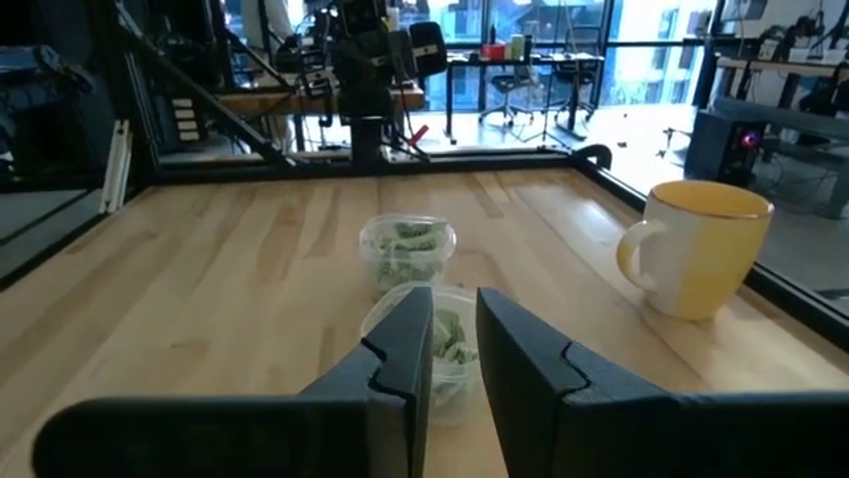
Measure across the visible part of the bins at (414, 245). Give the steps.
Real span: about 8.6 cm
Edges: (365, 258), (455, 236)
Apparent span = sqrt((455 - 365)^2 + (258 - 236)^2) = 93 px
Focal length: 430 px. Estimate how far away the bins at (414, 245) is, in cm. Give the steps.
Depth = focal length * real span / apparent span = 430 * 8.6 / 93 = 39.8 cm
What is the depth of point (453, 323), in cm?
29.6
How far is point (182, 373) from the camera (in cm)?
31.9
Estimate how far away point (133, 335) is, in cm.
35.9
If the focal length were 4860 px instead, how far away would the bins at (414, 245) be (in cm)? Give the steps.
Depth = focal length * real span / apparent span = 4860 * 8.6 / 93 = 449.4 cm
